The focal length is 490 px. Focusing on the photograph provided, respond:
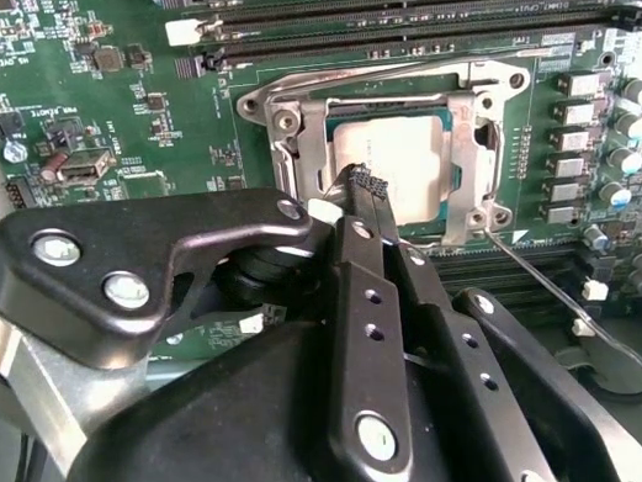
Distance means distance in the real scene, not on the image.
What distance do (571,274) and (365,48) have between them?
0.131 m

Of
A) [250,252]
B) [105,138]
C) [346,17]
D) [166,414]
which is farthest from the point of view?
[105,138]

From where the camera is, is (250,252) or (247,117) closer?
(250,252)

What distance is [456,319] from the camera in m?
0.102

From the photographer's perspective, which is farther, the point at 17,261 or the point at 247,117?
the point at 247,117

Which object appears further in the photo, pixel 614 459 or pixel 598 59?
pixel 598 59

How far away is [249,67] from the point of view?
0.536 feet

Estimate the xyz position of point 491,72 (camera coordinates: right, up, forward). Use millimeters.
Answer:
(59, 58, 166)

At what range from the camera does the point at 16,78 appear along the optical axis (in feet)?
0.530

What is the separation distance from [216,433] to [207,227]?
43 mm

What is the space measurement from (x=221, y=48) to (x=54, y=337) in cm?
11.2

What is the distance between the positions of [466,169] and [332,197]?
0.050 metres

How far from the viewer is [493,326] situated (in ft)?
0.372

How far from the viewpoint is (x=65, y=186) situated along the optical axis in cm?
18.4

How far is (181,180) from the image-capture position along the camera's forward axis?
0.185m

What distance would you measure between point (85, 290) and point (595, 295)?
0.644 feet

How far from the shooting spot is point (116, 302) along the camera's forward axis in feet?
0.229

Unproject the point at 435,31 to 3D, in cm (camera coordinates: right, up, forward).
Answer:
(3.7, 6.9, 15.7)

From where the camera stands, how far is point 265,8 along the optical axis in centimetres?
15.0

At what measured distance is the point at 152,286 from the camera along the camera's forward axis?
0.248 ft

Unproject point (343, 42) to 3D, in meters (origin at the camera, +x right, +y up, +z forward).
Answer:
(0.007, 0.065, 0.158)

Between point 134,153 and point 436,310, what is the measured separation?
0.420 ft

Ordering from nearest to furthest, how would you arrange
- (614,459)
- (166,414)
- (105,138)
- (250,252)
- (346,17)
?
(166,414) → (614,459) → (250,252) → (346,17) → (105,138)
